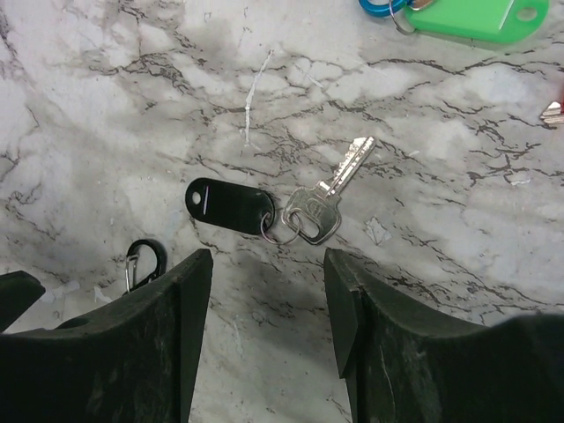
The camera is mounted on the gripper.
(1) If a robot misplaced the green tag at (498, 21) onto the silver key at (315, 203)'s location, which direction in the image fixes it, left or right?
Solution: Right.
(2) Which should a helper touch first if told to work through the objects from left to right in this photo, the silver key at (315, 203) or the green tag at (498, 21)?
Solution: The silver key.
